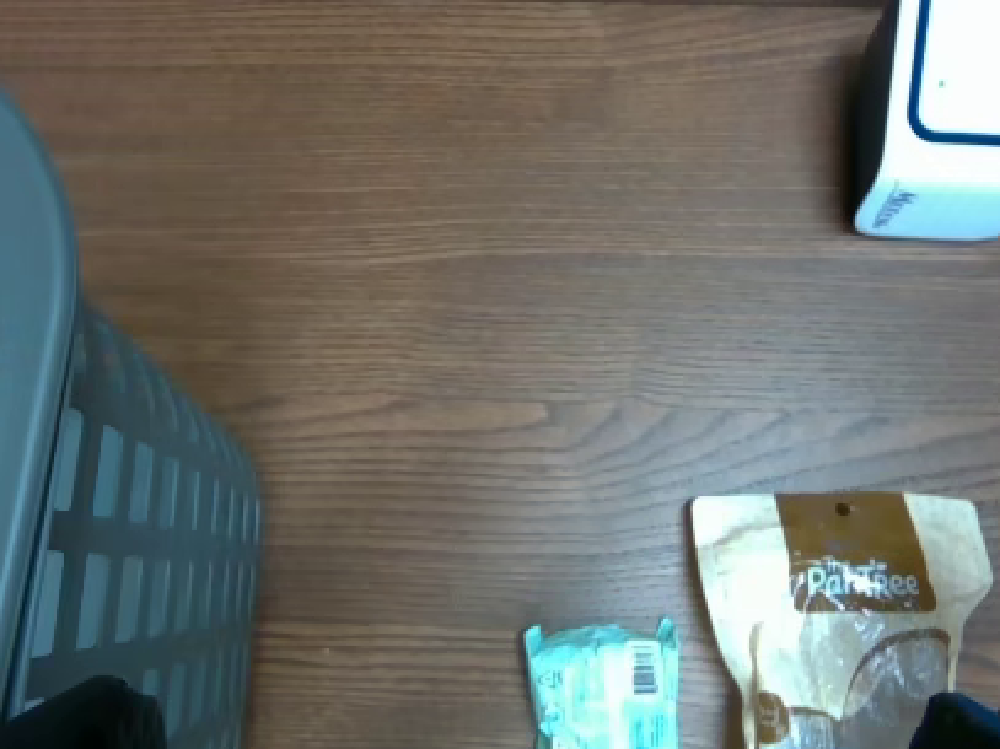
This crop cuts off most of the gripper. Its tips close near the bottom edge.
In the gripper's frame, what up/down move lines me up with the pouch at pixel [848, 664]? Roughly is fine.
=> down 19 centimeters
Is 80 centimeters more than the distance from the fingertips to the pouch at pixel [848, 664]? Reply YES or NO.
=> YES
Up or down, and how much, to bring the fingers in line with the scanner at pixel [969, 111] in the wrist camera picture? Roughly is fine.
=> up 5 centimeters
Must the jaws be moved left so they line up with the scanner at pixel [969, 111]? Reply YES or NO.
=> NO
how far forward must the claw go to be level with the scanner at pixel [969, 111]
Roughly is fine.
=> approximately 36 centimeters
